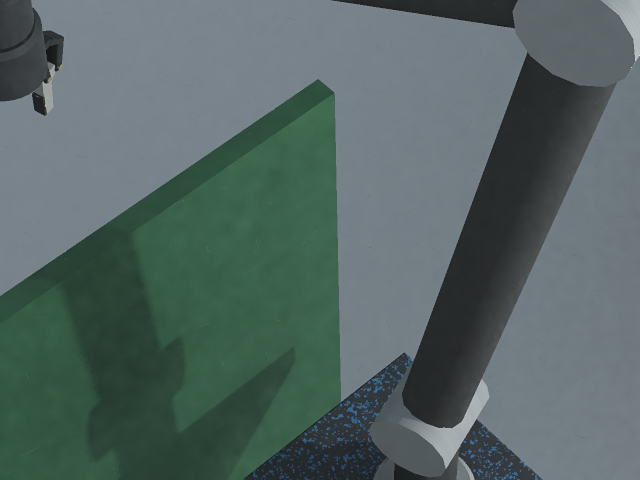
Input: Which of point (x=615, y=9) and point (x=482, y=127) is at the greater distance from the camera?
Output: point (x=482, y=127)
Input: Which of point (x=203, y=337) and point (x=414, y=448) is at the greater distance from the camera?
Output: point (x=203, y=337)
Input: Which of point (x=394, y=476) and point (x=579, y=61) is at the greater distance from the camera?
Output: point (x=394, y=476)
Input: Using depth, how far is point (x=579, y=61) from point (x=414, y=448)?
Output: 0.49 m
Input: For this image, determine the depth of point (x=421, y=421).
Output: 1.21 m
